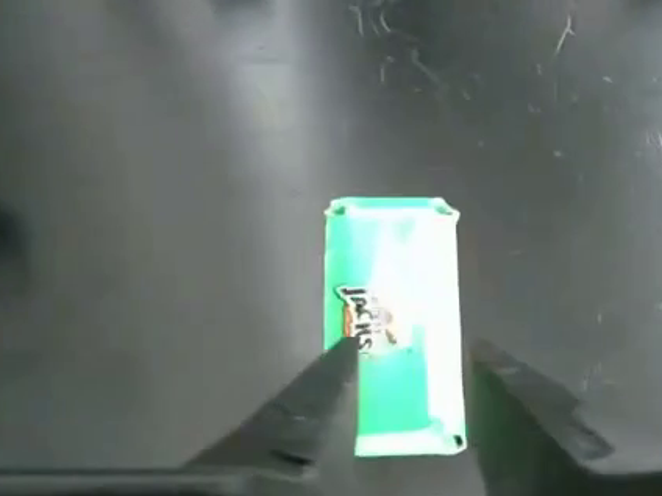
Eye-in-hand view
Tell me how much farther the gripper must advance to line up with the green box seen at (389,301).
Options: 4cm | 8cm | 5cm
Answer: 4cm
